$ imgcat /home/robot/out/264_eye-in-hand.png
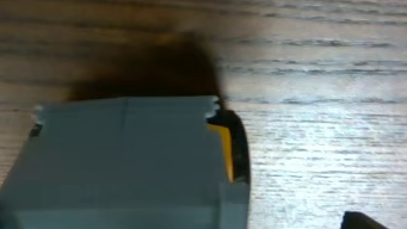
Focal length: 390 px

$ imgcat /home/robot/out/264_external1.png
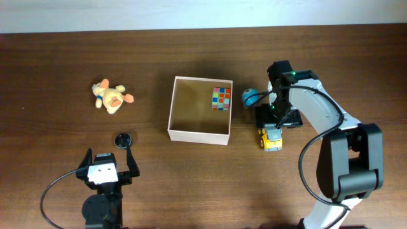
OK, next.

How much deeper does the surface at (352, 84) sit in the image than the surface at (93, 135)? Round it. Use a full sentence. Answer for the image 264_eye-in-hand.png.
Relative to the surface at (93, 135), the surface at (352, 84) is further back by 2 in.

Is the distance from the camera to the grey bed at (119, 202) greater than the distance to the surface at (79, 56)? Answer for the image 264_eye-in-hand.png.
no

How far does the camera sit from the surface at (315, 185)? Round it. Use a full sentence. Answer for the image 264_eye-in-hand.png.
The surface at (315, 185) is at a depth of 6 in.

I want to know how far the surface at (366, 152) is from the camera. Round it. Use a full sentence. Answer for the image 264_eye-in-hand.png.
Relative to the camera, the surface at (366, 152) sits at a depth of 6 in.

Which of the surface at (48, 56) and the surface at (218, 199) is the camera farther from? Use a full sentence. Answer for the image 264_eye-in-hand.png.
Of the two, the surface at (48, 56) and the surface at (218, 199), the farther is the surface at (48, 56).

